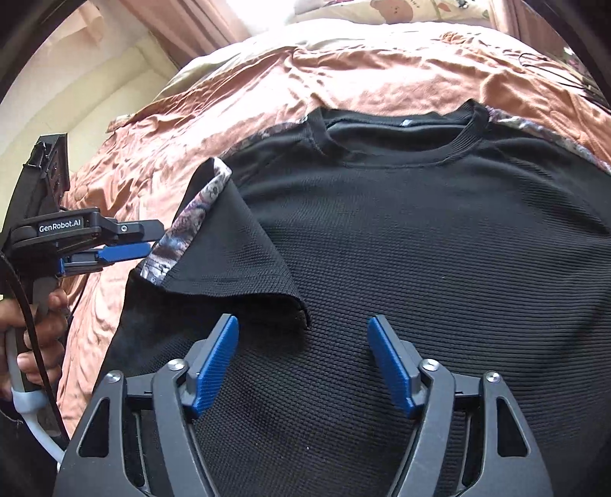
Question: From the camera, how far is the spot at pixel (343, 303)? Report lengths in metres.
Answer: 0.143 metres

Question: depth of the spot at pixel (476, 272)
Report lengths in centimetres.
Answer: 11.8 centimetres

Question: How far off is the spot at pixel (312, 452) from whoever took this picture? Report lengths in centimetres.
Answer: 9.8 centimetres

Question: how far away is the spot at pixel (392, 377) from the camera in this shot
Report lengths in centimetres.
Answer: 8.1 centimetres

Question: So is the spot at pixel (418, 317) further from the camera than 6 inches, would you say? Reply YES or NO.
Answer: NO

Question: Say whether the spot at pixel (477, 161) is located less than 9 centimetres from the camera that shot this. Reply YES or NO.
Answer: NO

